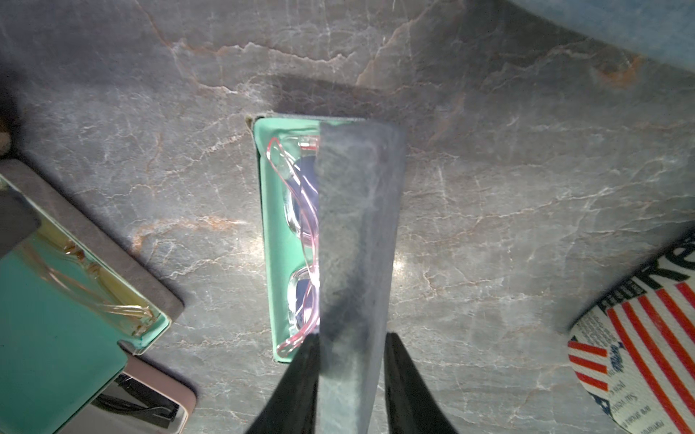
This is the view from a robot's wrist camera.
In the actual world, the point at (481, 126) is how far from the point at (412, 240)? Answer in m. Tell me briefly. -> Around 0.073 m.
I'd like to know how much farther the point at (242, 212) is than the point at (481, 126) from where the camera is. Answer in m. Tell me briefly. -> I'd say 0.037 m.
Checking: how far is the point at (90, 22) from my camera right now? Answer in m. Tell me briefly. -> 0.139 m from the camera.
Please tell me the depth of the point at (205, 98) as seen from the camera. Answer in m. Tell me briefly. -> Somewhere near 0.145 m.
